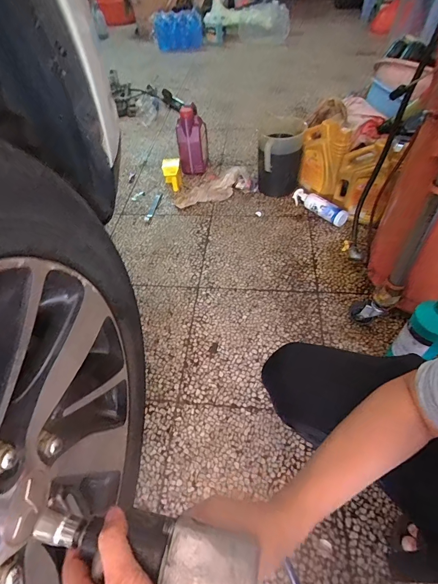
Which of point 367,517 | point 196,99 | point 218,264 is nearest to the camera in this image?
point 367,517

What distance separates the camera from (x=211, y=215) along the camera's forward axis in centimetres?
128.7

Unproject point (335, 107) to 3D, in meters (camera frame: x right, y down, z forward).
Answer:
(0.443, -0.704, 1.230)

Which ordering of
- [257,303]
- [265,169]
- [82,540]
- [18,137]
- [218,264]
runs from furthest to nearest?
[265,169], [218,264], [257,303], [18,137], [82,540]

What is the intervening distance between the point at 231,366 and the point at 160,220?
69.3 centimetres

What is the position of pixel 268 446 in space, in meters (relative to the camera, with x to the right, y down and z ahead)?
(0.116, 0.360, 0.753)

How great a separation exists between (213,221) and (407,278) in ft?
2.371

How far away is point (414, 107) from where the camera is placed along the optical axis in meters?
1.083

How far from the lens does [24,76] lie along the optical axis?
40.4 centimetres

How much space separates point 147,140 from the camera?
1660 mm

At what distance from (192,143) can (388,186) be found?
78.9 cm

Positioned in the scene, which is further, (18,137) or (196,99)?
(196,99)

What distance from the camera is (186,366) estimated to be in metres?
0.896

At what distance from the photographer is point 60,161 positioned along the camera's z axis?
0.494 m

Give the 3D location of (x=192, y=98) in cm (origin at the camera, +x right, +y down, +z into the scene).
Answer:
(-17.0, -126.1, 210.7)

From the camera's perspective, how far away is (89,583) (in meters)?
0.269

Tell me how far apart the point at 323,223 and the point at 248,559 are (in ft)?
3.757

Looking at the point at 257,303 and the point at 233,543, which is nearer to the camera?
the point at 233,543

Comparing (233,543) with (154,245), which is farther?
(154,245)

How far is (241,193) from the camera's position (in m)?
1.364

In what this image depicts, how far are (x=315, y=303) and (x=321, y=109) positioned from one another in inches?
30.37

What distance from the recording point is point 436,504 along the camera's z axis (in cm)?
64.8

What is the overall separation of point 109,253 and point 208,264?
0.703 meters
